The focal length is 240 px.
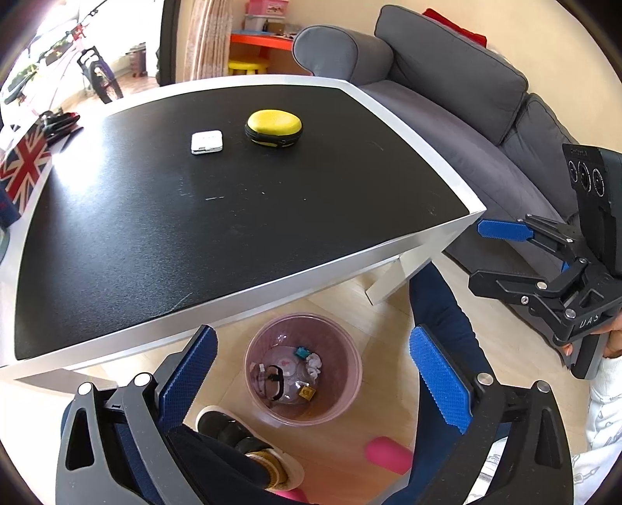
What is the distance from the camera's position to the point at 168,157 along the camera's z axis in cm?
23.3

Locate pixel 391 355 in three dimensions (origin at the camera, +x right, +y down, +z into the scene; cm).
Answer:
(22.9, 26.9, 64.3)

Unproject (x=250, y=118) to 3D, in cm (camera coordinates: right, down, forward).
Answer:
(-8.2, -18.9, 26.2)

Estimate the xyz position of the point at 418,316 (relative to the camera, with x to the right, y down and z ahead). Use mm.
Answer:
(251, 126, 524)

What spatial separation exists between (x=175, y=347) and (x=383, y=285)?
586 millimetres

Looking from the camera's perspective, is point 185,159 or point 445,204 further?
point 445,204

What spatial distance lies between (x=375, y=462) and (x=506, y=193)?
0.854m

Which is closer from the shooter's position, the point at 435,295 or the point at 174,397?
the point at 174,397

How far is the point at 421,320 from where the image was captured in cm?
50.2

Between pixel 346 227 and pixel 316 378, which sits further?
pixel 316 378

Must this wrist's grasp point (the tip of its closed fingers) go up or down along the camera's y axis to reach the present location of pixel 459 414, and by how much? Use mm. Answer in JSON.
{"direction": "down", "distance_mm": 17}

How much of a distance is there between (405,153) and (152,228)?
0.393m

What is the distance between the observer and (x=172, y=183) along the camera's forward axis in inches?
8.42

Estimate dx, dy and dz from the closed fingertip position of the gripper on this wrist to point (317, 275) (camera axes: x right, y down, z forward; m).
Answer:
(0.004, -0.024, 0.087)

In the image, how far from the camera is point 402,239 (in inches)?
9.88

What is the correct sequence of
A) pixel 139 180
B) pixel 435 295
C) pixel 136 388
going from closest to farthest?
1. pixel 136 388
2. pixel 139 180
3. pixel 435 295

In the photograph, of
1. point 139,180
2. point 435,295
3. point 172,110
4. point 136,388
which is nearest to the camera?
point 136,388

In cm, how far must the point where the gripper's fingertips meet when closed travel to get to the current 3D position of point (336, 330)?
32.0

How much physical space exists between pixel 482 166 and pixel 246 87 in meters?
0.671

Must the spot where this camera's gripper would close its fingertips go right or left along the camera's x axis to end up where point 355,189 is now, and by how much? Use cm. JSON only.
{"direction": "right", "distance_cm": 4.9}

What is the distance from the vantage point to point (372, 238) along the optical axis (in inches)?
9.34

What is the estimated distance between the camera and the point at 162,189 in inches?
8.15

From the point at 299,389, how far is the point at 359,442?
0.227 m

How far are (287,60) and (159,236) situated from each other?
1632mm

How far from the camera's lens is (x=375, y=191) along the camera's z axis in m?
0.279

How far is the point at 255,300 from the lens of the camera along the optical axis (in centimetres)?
19.9

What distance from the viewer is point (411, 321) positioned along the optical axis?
71.9 centimetres
